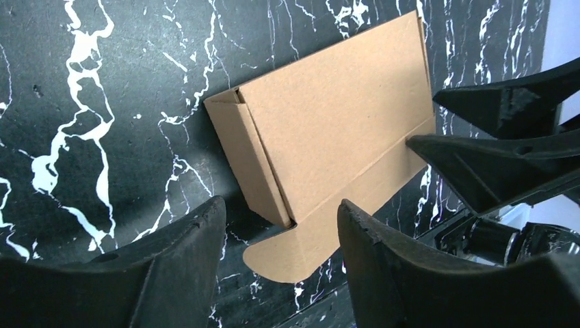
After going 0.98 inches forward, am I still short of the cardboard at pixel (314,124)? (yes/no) yes
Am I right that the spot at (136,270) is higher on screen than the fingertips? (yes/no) No.
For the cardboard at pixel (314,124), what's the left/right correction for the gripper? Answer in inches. Estimate: 0.8 inches to the right.
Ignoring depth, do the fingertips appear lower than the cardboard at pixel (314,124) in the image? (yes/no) Yes.
